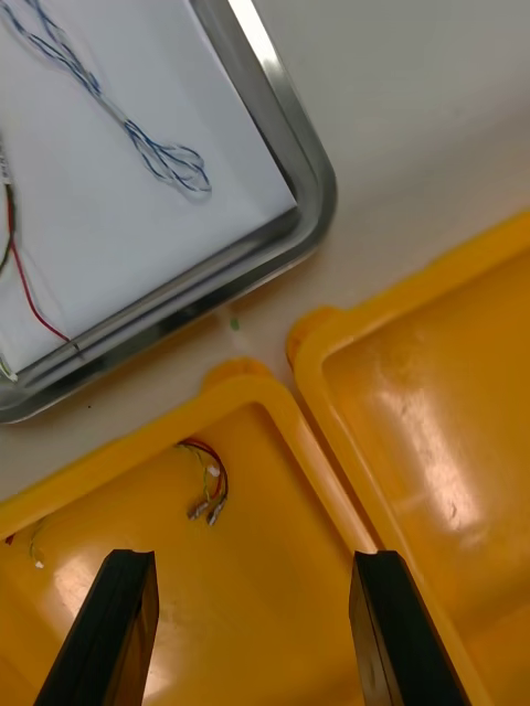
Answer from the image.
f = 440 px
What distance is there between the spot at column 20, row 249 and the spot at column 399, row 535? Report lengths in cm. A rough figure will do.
28
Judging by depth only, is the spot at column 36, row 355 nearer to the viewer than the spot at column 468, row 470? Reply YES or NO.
YES
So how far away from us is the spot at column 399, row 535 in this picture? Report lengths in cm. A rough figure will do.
26
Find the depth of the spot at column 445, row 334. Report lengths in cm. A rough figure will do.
30
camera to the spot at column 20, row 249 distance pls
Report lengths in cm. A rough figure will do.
26
